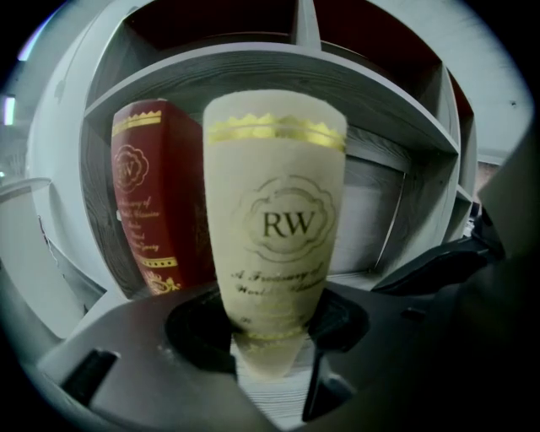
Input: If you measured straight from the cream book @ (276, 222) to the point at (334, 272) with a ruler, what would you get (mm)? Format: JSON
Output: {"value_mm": 344}
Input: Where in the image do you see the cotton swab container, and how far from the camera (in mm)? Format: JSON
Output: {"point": null, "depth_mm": null}
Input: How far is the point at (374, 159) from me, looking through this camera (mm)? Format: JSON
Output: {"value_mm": 192}
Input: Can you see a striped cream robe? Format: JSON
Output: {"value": false}
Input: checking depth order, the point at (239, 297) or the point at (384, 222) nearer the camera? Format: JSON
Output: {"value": "point at (239, 297)"}
